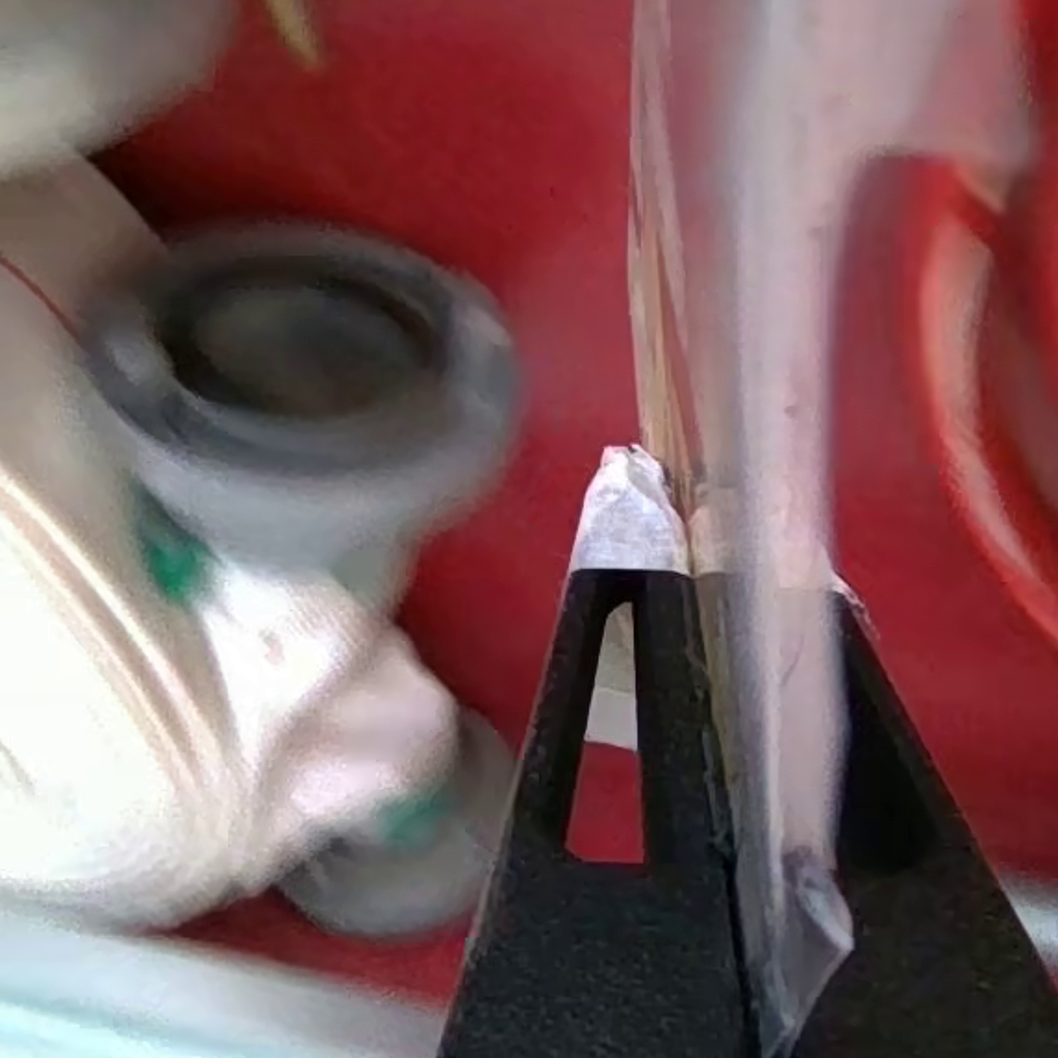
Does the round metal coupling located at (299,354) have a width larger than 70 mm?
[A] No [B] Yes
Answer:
B
